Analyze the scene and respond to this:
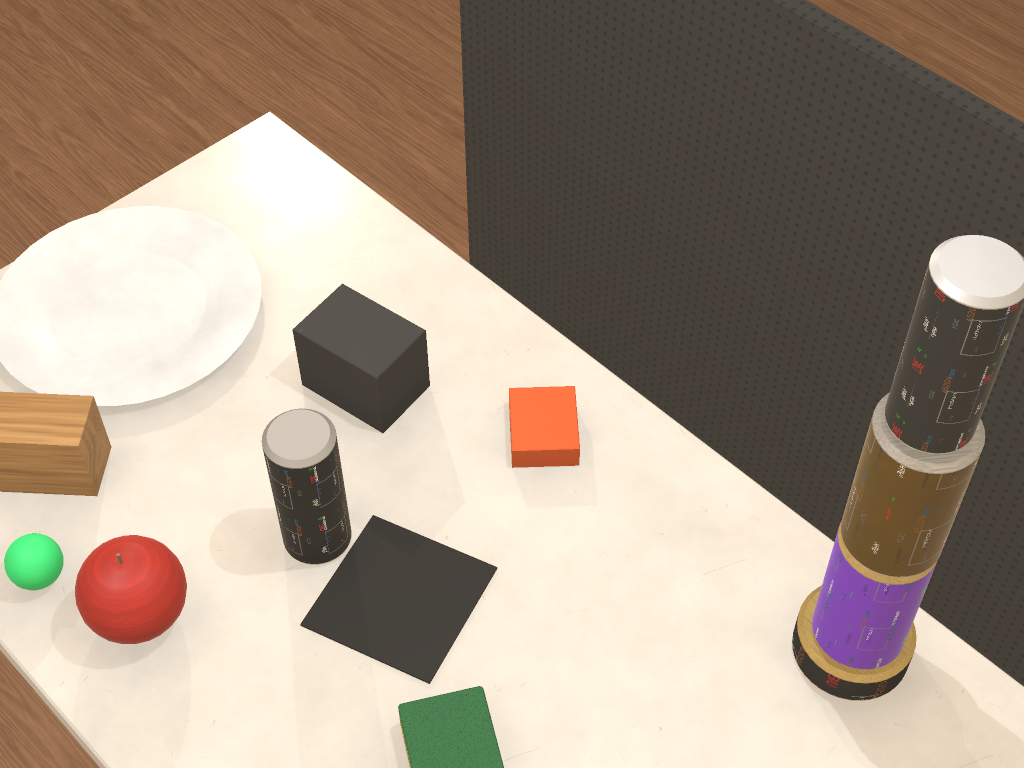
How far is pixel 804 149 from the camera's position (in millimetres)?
1351

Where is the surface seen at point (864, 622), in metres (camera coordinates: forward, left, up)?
(1.012, -0.236, -0.160)

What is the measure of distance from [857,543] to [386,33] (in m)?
1.983

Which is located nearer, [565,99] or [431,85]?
[565,99]

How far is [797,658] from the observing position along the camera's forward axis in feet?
3.603

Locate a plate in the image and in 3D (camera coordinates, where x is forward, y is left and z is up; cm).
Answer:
(127, 305), at (132.6, 33.8, 6.9)

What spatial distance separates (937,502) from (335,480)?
42.9 centimetres

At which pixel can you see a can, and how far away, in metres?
[955,343], 0.801 metres

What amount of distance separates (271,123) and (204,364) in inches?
12.60

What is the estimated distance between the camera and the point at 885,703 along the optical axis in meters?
1.086

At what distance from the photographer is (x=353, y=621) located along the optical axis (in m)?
1.127

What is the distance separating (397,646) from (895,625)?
0.357m

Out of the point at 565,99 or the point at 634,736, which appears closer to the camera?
the point at 634,736

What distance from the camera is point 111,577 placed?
3.514 feet

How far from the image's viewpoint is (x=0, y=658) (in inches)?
76.52

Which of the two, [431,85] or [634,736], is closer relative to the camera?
[634,736]

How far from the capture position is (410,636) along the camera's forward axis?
1.119 m

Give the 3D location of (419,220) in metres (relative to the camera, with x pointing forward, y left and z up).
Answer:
(2.443, 0.150, 0.264)

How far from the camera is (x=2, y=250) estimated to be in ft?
7.887
